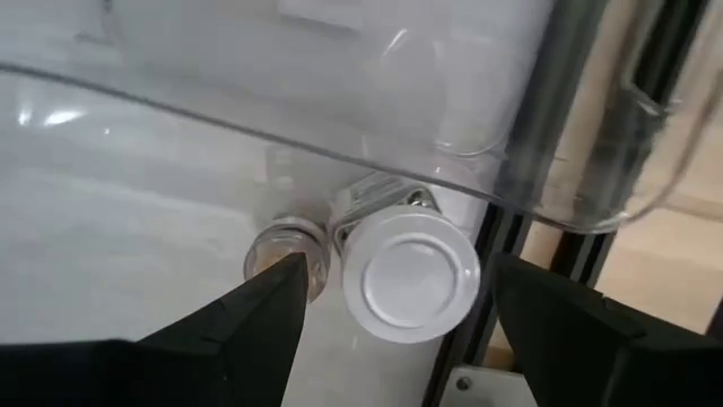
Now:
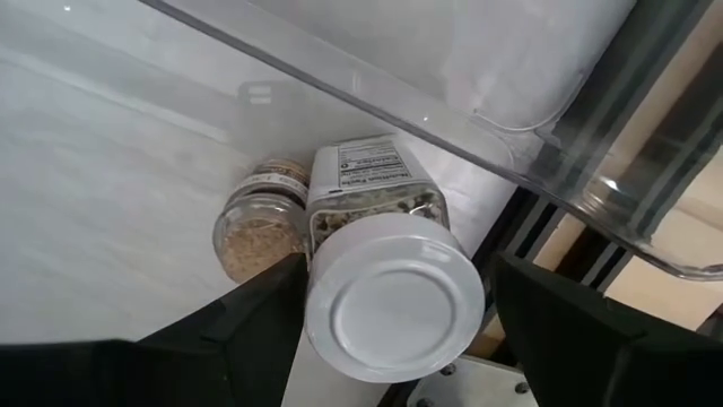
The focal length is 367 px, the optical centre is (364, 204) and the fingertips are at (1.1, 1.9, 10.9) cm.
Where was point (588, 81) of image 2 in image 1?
[521, 109]
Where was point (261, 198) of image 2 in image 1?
[280, 234]
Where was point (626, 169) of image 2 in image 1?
[577, 171]
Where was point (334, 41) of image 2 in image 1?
[321, 115]
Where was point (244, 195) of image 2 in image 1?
[266, 235]
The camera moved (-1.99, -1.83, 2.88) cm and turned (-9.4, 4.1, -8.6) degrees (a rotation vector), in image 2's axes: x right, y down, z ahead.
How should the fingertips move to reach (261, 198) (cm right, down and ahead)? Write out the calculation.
Same point in image 1: (280, 234)
Lens distortion: small
Corrected for the turn = (280, 234) rotated by (9.4, -4.1, 8.6) degrees = (253, 159)
Parallax in y = 159 - 198 = -39 px
Pixels from centre = 159 - 204 = -45 px
Depth = (focal length × move down - pixels from centre × move ahead) / parallax = (367 × (-1.83) - (-45) × 2.88) / (-39) = (-671.61 - (-129.6)) / (-39) = -542.01 / (-39) = 13.9 cm
Right of the camera = (x - centre x) × depth / focal length = (261 - 364) × 13.9 / 367 = -3.9 cm
Down from the camera = (y - centre y) × depth / focal length = (198 - 204) × 13.9 / 367 = -0.2 cm
From the fingertips = (right, down, depth) - fingertips = (-3.9, -0.2, 13.9) - (1.1, 1.9, 10.9) = (-5.0, -2.1, 3.0) cm
Between the fingers? no
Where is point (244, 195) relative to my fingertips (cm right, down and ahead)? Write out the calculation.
Same point in image 1: (266, 235)
Lens distortion: small
Corrected for the turn = (266, 235) rotated by (9.4, -4.1, 8.6) degrees = (238, 157)
Parallax in y = 157 - 195 = -38 px
Pixels from centre = 157 - 204 = -47 px
Depth = (focal length × move down - pixels from centre × move ahead) / parallax = (367 × (-1.83) - (-47) × 2.88) / (-38) = (-671.61 - (-135.36)) / (-38) = -536.25 / (-38) = 14.1 cm
Right of the camera = (x - centre x) × depth / focal length = (244 - 364) × 14.1 / 367 = -4.6 cm
Down from the camera = (y - centre y) × depth / focal length = (195 - 204) × 14.1 / 367 = -0.3 cm
From the fingertips = (right, down, depth) - fingertips = (-4.6, -0.3, 14.1) - (1.1, 1.9, 10.9) = (-5.7, -2.2, 3.2) cm
Between the fingers? no
